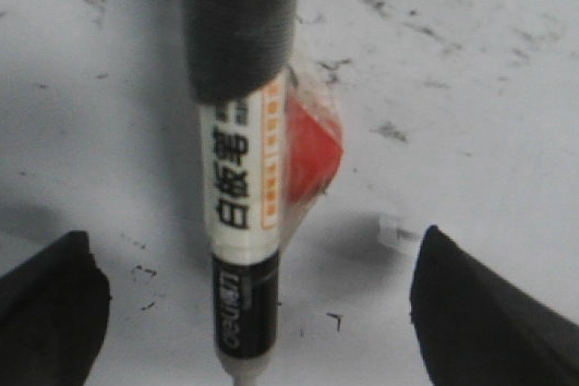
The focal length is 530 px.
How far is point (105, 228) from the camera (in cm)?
14.1
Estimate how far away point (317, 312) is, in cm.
15.1
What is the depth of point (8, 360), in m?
0.08
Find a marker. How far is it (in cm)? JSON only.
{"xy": [243, 131], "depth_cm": 9.0}
